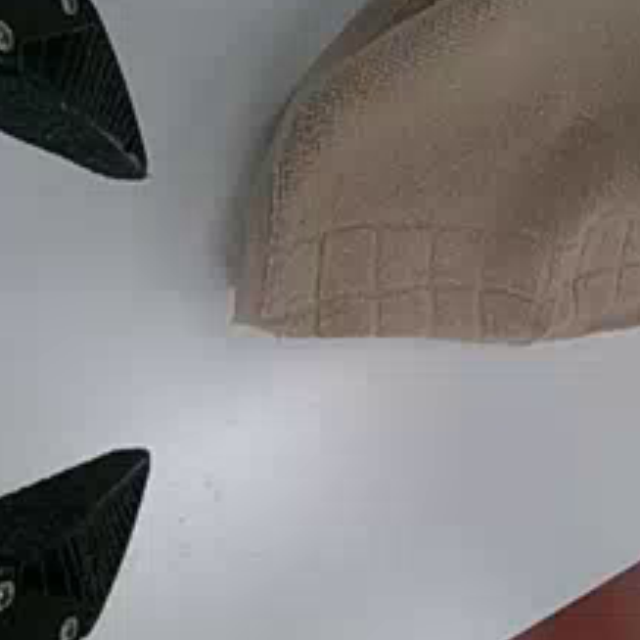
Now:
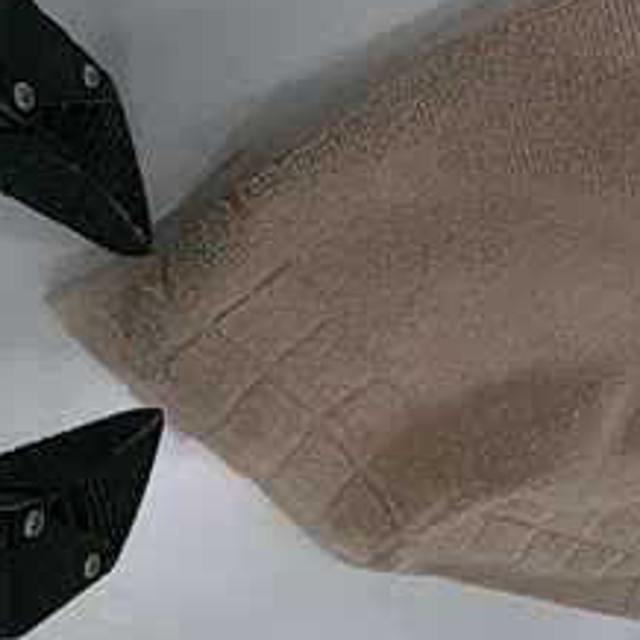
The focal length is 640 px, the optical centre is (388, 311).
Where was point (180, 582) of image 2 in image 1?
[419, 361]
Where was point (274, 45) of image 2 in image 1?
out of view
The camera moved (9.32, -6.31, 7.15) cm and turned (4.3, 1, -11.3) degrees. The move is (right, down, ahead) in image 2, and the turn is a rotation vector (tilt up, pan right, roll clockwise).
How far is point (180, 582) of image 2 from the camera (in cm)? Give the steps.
Match in image 1: (419, 361)
Lens distortion: small
Corrected for the turn = (419, 361) rotated by (-4.3, -1, 11.3) degrees = (393, 413)
Parallax in x = 393 - 180 = 213 px
Pixels from centre = 393 - 388 = 5 px
Depth = (focal length * move right - pixels from centre * move ahead) / parallax = (640 * 9.32 - 5 * 7.15) / 213 = (5964.8 - 35.75) / 213 = 5929.05 / 213 = 27.8 cm
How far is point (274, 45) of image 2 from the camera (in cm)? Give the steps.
Match in image 1: out of view, so can't triangulate
Estimated depth ~ 18.8 cm
